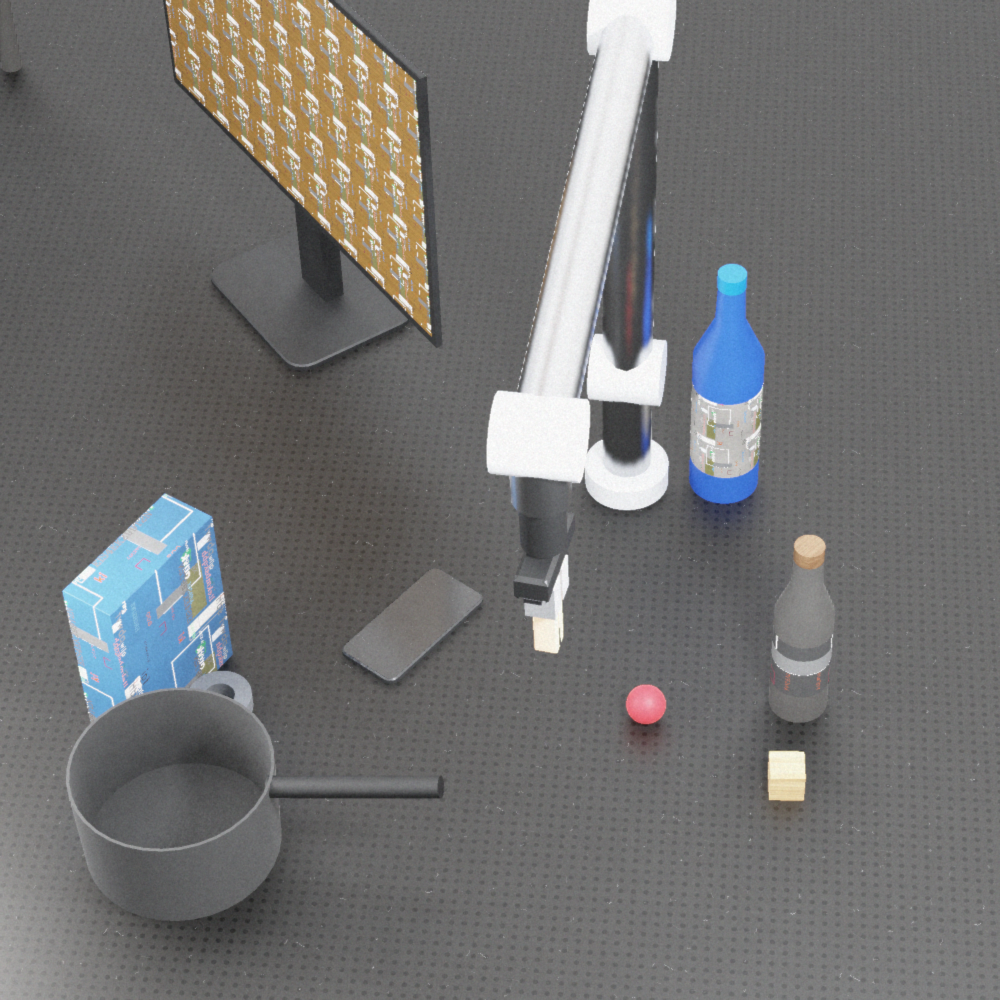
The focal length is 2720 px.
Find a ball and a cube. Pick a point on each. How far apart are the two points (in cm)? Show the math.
Ball: pixel (646, 704), depth ≈ 274.6 cm
Cube: pixel (786, 775), depth ≈ 267.9 cm
Offset across the image ≈ 14.9 cm
Depth offset = 274.6 - 267.9 = 6.7 cm
Distance = √(offset across the image² + depth offset²) = √(14.9² + 6.7²) = 16.3 cm
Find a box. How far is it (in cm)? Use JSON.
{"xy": [150, 608], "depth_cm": 267.4}
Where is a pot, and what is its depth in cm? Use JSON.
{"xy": [190, 795], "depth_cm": 272.1}
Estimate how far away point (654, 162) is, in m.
2.687
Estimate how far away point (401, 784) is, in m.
2.553
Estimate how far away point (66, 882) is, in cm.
265.5
